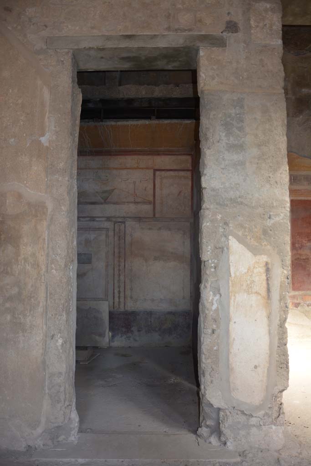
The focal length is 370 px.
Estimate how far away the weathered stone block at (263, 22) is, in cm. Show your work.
Edge pixels: (265, 0), (265, 43)
Actual span ≈ 27.8 cm
Span in the image = 43 - 0 = 43 px
Depth = focal length * actual span / span in the image = 370 * 27.8 / 43 = 239.2 cm
